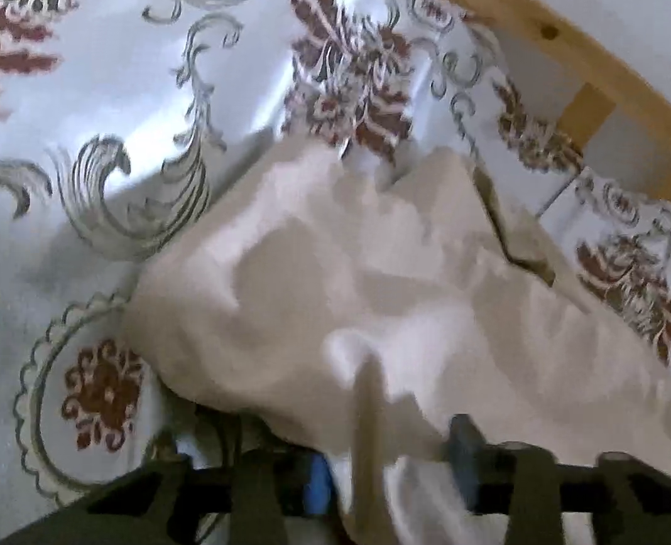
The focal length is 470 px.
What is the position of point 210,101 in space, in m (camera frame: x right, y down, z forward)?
(-0.071, -0.095, 0.241)

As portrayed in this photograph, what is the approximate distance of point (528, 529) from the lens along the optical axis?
0.062 meters

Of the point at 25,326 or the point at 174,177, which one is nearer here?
the point at 25,326

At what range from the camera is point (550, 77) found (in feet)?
1.698

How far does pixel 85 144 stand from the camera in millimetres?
172

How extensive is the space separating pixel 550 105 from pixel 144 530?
624mm

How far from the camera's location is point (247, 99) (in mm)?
261

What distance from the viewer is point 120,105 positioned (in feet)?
0.629

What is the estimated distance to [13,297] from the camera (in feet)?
0.430

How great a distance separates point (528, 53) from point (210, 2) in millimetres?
419

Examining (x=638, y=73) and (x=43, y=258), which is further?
(x=638, y=73)

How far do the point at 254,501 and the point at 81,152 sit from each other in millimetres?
159

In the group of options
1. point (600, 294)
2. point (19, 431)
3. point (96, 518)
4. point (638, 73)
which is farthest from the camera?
point (638, 73)

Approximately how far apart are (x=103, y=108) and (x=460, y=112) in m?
0.356

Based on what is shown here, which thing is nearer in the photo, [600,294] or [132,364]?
[132,364]

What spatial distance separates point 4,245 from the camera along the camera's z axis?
13.2 centimetres

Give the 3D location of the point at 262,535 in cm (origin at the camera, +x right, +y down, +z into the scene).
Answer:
(-1.3, 4.2, 6.6)

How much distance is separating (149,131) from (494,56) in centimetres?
44.9

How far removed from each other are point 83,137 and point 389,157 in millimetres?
229

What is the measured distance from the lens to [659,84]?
51.3 centimetres

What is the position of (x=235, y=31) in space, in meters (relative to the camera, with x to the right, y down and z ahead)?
(-0.067, -0.153, 0.265)

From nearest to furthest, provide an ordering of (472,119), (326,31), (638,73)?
(326,31) < (472,119) < (638,73)

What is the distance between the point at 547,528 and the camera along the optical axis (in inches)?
2.44
